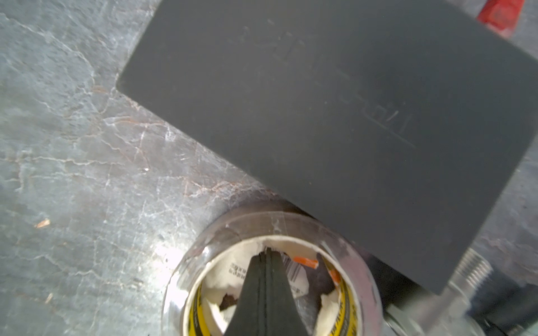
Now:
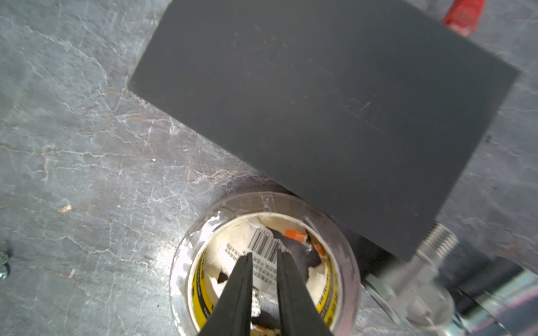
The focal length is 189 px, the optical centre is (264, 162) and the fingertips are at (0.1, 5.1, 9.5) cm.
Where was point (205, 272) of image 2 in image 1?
[203, 298]
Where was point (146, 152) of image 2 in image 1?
[138, 160]
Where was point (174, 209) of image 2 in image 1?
[168, 226]
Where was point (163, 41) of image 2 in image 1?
[160, 33]
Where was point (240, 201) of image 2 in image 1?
[246, 222]
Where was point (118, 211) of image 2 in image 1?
[104, 227]
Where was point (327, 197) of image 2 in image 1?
[347, 219]
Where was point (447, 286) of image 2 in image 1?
[474, 315]
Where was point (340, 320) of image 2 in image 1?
out of view
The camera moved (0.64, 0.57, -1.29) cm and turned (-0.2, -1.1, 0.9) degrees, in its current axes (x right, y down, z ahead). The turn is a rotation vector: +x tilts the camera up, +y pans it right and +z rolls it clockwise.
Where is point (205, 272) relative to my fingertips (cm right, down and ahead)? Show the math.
In image 1: (203, 298)
Lens distortion: small
Corrected for the turn = (203, 298) rotated by (0.2, 1.1, -0.9) degrees = (209, 297)
Shift in y = 297 − 272 = 25 px
Pixels from centre = 297 − 162 = 135 px
Depth = (focal length × move down − pixels from centre × move ahead) ÷ shift = (189 × 0.57 − 135 × (-1.29)) ÷ 25 = (107.73 − (-174.15)) ÷ 25 = 281.88 ÷ 25 = 11.3 cm
Right of the camera ≈ -3.6 cm
Down from the camera ≈ 6.2 cm
Offset = (right, down, depth) − fingertips = (-3.6, 6.2, 11.3) − (0.1, 5.1, 9.5) = (-3.7, 1.1, 1.8) cm
Between the fingers? maybe
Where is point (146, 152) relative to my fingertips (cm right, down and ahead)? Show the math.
In image 1: (138, 160)
Lens distortion: small
Corrected for the turn = (138, 160) rotated by (0.2, 1.1, -0.9) degrees = (143, 161)
Shift in y = 161 − 152 = 9 px, too small to triangulate
Depth by eye ≈ 11.8 cm
Right of the camera = (x − centre x) × depth ÷ focal length = (146 − 264) × 11.8 ÷ 189 = -7.4 cm
Down from the camera = (y − centre y) × depth ÷ focal length = (152 − 162) × 11.8 ÷ 189 = -0.6 cm
Offset = (right, down, depth) − fingertips = (-7.4, -0.6, 11.8) − (0.1, 5.1, 9.5) = (-7.5, -5.7, 2.3) cm
Between the fingers? no
